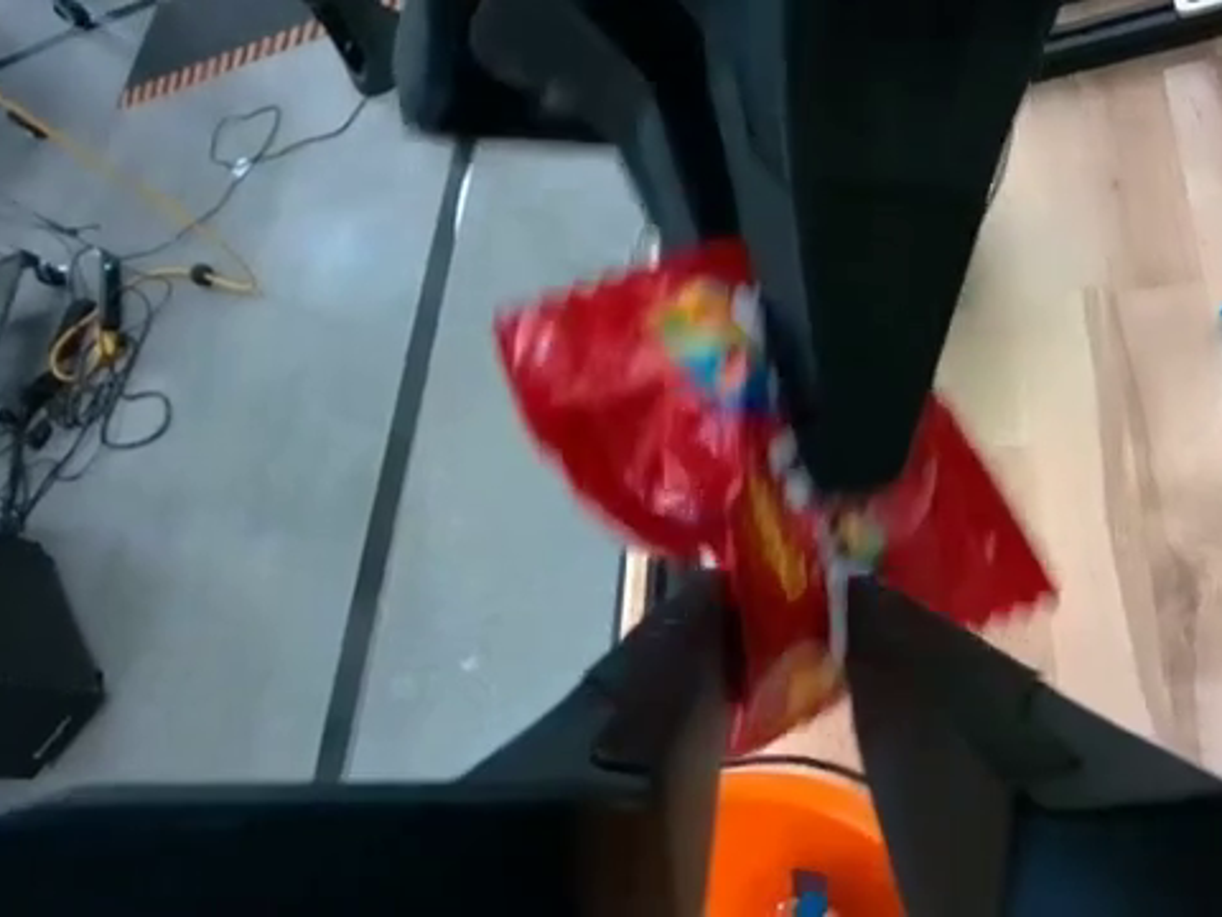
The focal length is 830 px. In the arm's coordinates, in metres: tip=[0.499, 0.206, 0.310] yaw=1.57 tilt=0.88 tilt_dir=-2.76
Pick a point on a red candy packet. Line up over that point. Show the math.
Red candy packet: at (640, 378)
Where the gripper would land: (788, 610)
Error right in the picture ~ -0.006 m
Error up in the picture ~ 0.020 m
Picture right, in the arm's axes = (cos(yaw), sin(yaw)) = (cos(1.57), sin(1.57)) = (0.001, 1.000)
Picture up, in the arm's axes = (-sin(yaw), cos(yaw)) = (-1.000, 0.001)
Move = error right * picture right + error up * picture up = -0.006 * (0.001, 1.000) + 0.020 * (-1.000, 0.001) = (-0.020, -0.006) m
New position = tip + move = (0.499, 0.206) + (-0.020, -0.006) = (0.479, 0.200) m
Distance to move = sqrt((-0.020)**2 + (-0.006)**2) = 0.021 m
Lined up before the move (within 0.02 m)? 0.021 >= 0.02, so no
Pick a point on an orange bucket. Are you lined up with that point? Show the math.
Orange bucket: at (770, 829)
Where the gripper would land: (788, 610)
Error right in the picture ~ -0.087 m
Error up in the picture ~ -0.019 m
Picture right, in the arm's axes = (cos(yaw), sin(yaw)) = (cos(1.57), sin(1.57)) = (0.001, 1.000)
Picture up, in the arm's axes = (-sin(yaw), cos(yaw)) = (-1.000, 0.001)
Move = error right * picture right + error up * picture up = -0.087 * (0.001, 1.000) + (-0.019) * (-1.000, 0.001) = (0.019, -0.087) m
New position = tip + move = (0.499, 0.206) + (0.019, -0.087) = (0.518, 0.119) m
Distance to move = sqrt(0.019**2 + (-0.087)**2) = 0.089 m
Lined up (within 0.02 m)? 0.089 >= 0.02, so no
